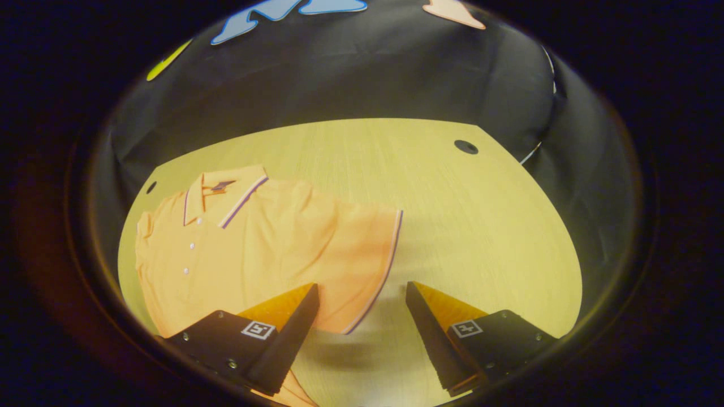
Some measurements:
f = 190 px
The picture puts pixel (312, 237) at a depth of 0.17 metres.
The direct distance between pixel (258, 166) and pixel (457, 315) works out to 0.33 metres.
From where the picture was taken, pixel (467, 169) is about 0.25 metres away.
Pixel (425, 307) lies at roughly 0.10 metres from the camera.
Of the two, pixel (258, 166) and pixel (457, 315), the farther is pixel (258, 166).
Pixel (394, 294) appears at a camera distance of 0.13 metres.
